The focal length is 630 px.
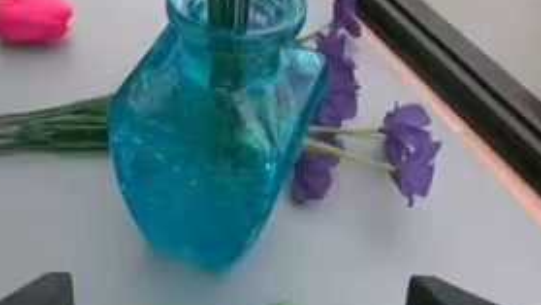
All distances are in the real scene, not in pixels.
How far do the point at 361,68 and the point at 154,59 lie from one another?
0.636ft

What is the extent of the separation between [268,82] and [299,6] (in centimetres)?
2.6

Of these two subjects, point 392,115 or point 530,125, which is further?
point 530,125

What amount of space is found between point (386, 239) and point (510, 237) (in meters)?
0.06

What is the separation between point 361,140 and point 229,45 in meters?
0.17

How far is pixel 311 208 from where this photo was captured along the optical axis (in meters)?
0.31

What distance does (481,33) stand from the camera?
2017mm

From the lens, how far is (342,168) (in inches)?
13.05

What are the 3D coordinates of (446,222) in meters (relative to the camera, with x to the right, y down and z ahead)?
(0.085, 0.035, 0.318)

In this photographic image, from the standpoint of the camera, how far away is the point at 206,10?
0.646 feet

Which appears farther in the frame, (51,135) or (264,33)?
(51,135)

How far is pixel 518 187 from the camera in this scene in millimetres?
346

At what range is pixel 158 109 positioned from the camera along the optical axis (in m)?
0.21

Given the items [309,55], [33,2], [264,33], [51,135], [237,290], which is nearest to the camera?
[264,33]

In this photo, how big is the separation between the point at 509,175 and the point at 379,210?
8.2 centimetres

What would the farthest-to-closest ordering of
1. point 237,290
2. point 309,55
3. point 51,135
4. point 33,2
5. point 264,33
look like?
point 33,2 > point 51,135 > point 237,290 > point 309,55 > point 264,33

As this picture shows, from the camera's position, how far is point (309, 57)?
240 mm

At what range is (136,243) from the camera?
0.912 ft

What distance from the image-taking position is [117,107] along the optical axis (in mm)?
215

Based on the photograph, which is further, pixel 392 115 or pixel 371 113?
pixel 371 113

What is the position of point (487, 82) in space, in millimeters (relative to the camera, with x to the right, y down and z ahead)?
(119, -38, 371)

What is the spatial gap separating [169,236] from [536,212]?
0.19 meters

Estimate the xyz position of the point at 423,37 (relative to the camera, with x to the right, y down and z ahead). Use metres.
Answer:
(0.090, -0.068, 0.396)
